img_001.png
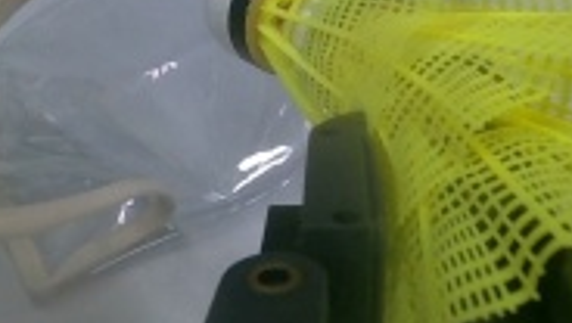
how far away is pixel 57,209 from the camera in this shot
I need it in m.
0.242 m

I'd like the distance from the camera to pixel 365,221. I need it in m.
0.079 m

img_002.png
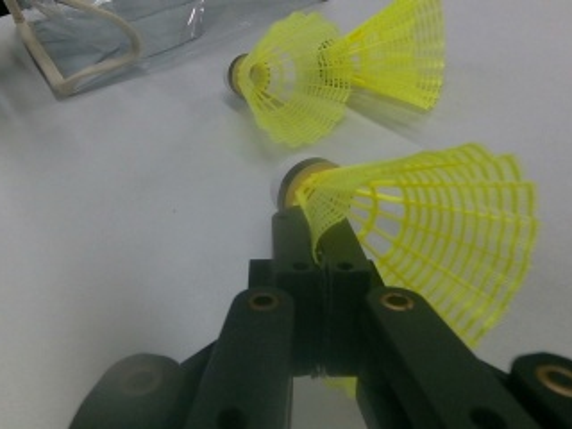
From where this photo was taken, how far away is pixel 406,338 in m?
0.062 m

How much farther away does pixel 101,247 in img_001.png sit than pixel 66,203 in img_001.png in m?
0.054 m

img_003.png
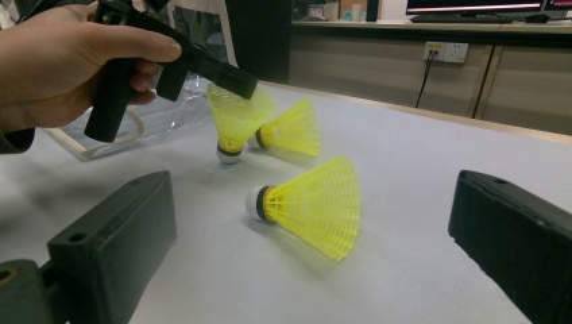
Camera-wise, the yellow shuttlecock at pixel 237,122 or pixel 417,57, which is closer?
the yellow shuttlecock at pixel 237,122

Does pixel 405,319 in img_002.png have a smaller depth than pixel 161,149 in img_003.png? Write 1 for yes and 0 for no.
1

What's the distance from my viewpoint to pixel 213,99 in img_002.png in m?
0.255 m

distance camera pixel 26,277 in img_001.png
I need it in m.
0.301 m

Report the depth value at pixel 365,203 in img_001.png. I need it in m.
0.083 m

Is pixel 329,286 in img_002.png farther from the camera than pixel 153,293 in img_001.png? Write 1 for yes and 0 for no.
0

